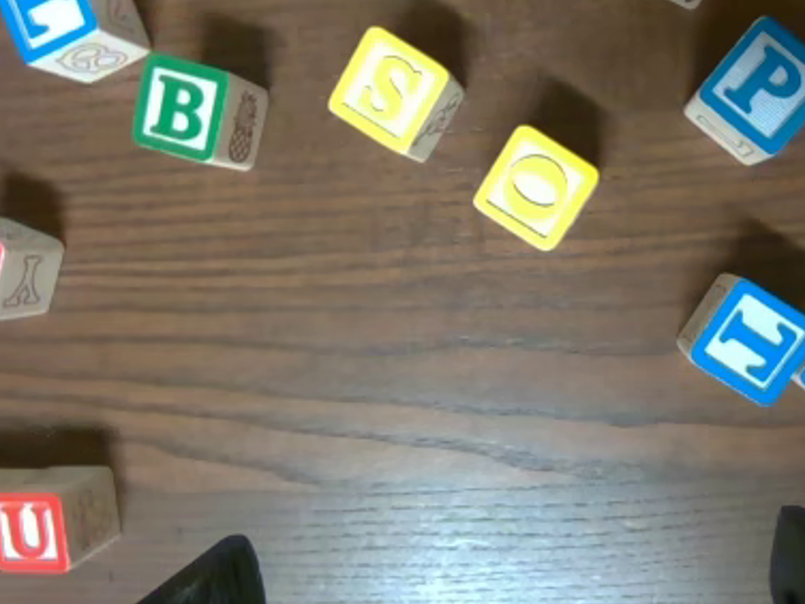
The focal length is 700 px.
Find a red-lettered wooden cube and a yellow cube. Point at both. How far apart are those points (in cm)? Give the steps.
Red-lettered wooden cube: at (58, 512), depth ≈ 25.1 cm
Yellow cube: at (538, 187), depth ≈ 21.4 cm
Offset in the image plane ≈ 20.5 cm
Depth offset = 25.1 - 21.4 = 3.7 cm
Total distance = √(offset in the image plane² + depth offset²) = √(20.5² + 3.7²) = 20.8 cm
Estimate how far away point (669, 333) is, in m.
0.24
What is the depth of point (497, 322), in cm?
25.2
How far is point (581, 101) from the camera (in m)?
0.24
